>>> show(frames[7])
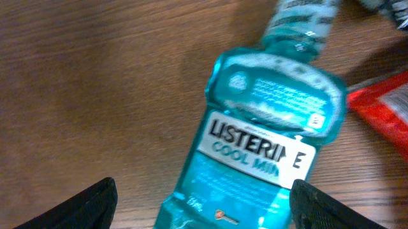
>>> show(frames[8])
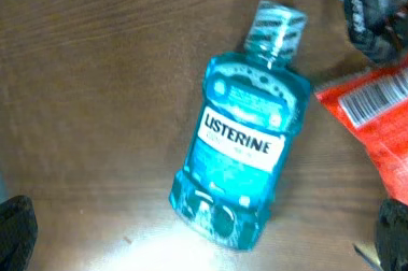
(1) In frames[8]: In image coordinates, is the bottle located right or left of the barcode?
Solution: left
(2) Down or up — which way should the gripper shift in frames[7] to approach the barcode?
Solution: up
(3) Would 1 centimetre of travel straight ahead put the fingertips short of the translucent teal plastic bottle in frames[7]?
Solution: yes
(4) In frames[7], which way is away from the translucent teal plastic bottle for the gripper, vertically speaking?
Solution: down
